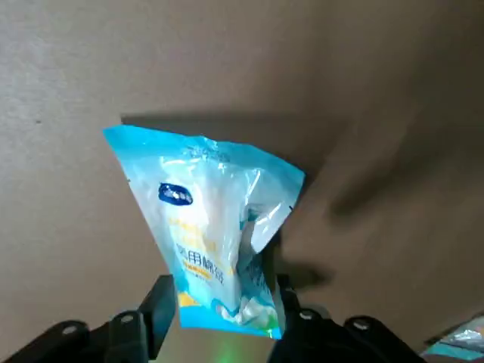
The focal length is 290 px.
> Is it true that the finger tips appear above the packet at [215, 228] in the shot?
No.
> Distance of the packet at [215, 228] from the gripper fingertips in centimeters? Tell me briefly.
From the fingertips, the distance to the packet at [215, 228] comes to 3.1 centimetres.
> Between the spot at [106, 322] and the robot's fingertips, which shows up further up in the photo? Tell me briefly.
In the photo, the robot's fingertips appear further up.
